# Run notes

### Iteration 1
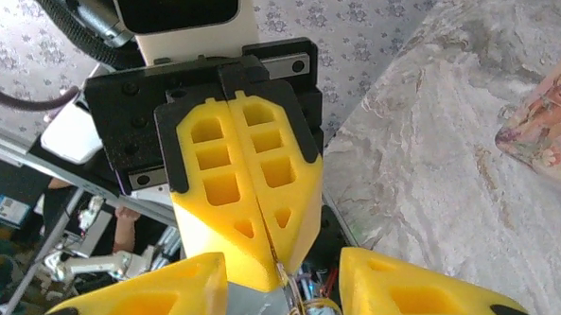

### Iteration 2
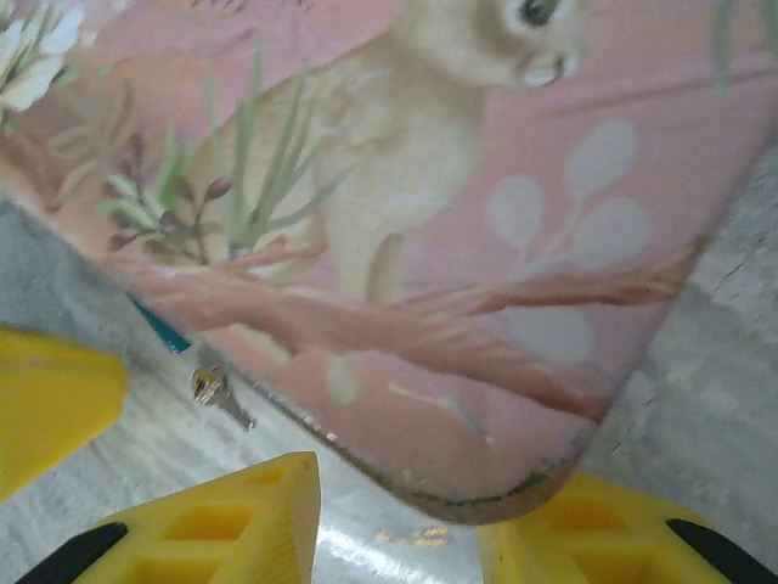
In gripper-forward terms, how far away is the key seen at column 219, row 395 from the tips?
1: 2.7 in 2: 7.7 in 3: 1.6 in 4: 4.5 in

1

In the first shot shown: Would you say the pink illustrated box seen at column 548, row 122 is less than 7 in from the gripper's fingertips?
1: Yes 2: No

2

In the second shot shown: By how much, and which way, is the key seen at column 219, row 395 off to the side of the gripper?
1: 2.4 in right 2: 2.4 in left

2

